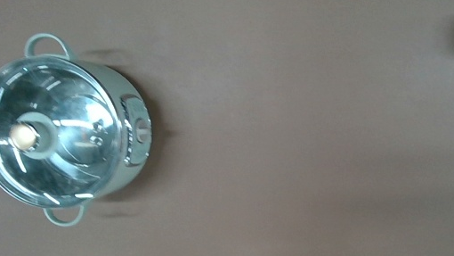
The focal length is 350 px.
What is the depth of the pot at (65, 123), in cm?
58.3
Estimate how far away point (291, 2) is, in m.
0.623
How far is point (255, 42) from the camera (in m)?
0.636
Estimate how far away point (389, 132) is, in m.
0.645
